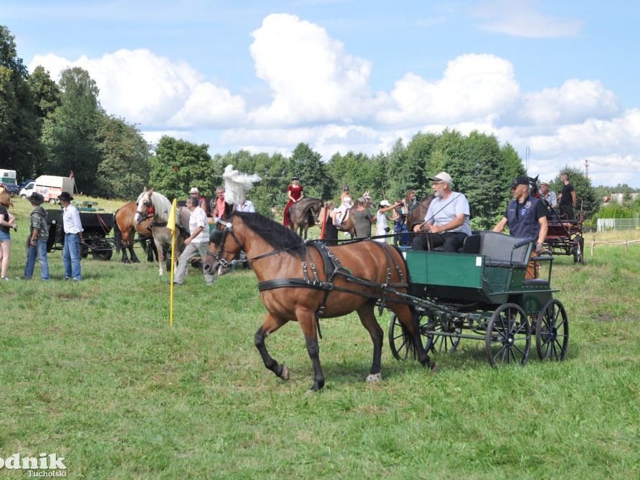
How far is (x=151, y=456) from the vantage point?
5580 mm

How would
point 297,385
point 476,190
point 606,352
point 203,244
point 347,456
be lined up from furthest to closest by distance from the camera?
point 476,190
point 203,244
point 606,352
point 297,385
point 347,456

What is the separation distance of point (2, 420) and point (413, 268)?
15.6 feet

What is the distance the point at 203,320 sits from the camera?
11990 mm

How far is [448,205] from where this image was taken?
8.88 metres

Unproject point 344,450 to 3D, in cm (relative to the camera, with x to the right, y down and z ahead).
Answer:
(20, 171, 575)

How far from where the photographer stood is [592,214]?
7407 cm

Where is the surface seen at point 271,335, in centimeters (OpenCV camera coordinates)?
(-77, 151, 1122)

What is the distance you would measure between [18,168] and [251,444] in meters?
64.7

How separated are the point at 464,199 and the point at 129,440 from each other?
502cm

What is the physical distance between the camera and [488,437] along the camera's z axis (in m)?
5.83

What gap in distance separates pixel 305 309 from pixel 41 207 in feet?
33.1

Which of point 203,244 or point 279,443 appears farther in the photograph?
point 203,244

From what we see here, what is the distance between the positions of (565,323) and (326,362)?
10.3 feet

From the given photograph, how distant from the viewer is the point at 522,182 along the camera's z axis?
9.51 meters

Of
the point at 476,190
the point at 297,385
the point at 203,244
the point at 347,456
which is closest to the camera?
the point at 347,456

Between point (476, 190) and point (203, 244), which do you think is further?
point (476, 190)

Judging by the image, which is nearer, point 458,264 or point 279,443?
point 279,443

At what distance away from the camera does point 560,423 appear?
6103 millimetres

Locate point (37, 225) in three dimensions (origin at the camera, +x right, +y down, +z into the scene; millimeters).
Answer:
(-6124, -319, 15285)

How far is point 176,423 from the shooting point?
21.5 ft

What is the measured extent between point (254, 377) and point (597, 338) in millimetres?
5596

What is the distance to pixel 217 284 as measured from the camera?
1540 cm
